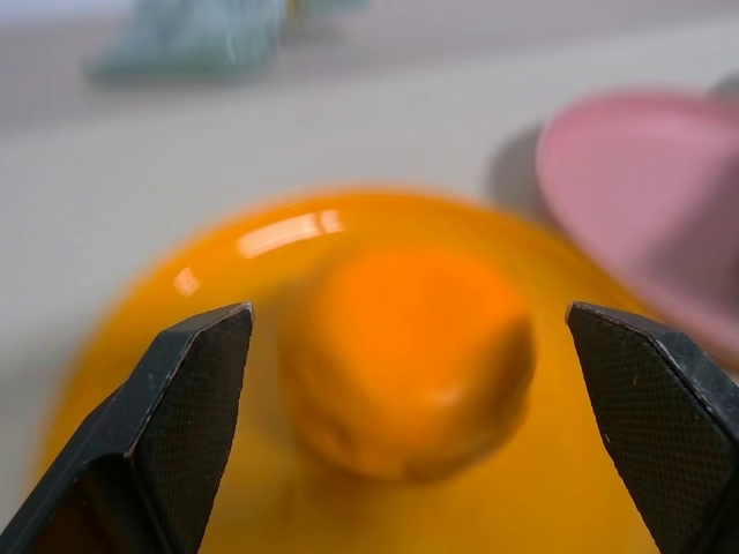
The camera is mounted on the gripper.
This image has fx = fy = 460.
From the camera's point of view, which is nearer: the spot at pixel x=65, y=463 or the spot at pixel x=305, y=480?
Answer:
The spot at pixel x=65, y=463.
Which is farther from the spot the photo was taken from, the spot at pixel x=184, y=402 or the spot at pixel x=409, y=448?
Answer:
The spot at pixel x=409, y=448.
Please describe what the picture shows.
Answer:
The picture shows a blurry, round orange object on an orange plate between two dark gripper fingers, with a pink dish to the right and a pale green item in the background on a light surface.
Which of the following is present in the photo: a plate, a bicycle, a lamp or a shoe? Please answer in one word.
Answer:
Plate
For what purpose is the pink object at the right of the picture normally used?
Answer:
It appears to be a plate or shallow dish, which is normally used for holding or serving food.
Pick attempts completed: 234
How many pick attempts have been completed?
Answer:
234 pick attempts
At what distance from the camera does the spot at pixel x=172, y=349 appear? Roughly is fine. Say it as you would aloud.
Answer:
Three inches.
